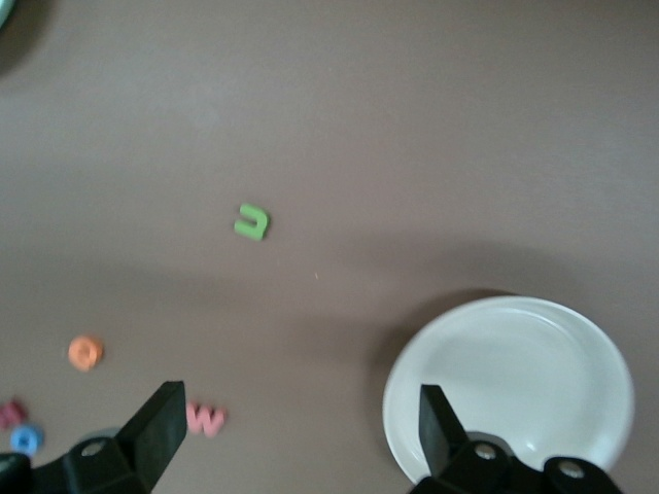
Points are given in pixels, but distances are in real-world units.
**So how far is the spot at pixel (388, 300) from the spot at pixel (262, 50)? No need to be exact.**
22 centimeters

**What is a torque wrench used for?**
It is used to tighten a bolt or nut to a specific torque.

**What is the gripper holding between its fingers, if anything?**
The gripper isn't holding anything; its black fingers are open and apart.

**Where along the depth axis is the beige plate seen at (516, 381), counting from the camera? No need to be exact.**
34 centimeters

**depth from camera for the spot at pixel (167, 332)
No need to be exact.**
35 centimeters

**How far apart are the spot at pixel (191, 479) and the beige plate seen at (516, 381) in real space, point to point? No need to be exact.**
31 centimeters

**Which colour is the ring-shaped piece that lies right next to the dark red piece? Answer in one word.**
Blue

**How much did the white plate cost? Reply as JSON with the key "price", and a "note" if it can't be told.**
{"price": null, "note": "The photo doesn't show what the plate cost."}

